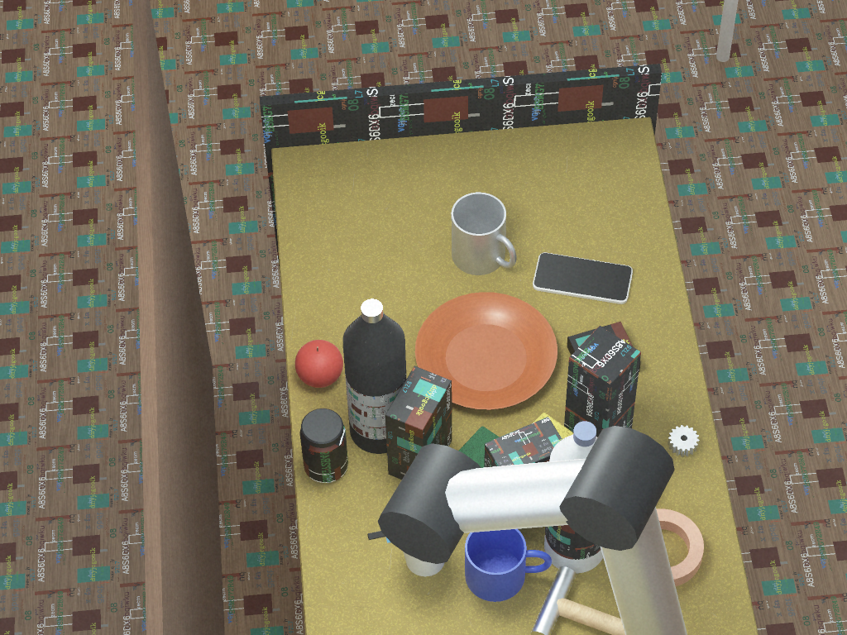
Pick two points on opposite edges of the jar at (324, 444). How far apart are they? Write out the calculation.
Actual span: about 6.4 cm
Opposite edges: (301, 447), (345, 443)
Apparent span = sqrt((345 - 301)^2 + (447 - 443)^2) = 44 px
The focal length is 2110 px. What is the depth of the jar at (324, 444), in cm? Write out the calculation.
Distance from the camera = focal length * actual span / apparent span = 2110 * 6.4 / 44 = 306.9 cm
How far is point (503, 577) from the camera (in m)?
2.932
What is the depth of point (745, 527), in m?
3.789
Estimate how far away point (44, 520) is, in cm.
381.9
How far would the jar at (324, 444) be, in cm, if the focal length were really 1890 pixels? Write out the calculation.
Distance from the camera = focal length * actual span / apparent span = 1890 * 6.4 / 44 = 274.9 cm
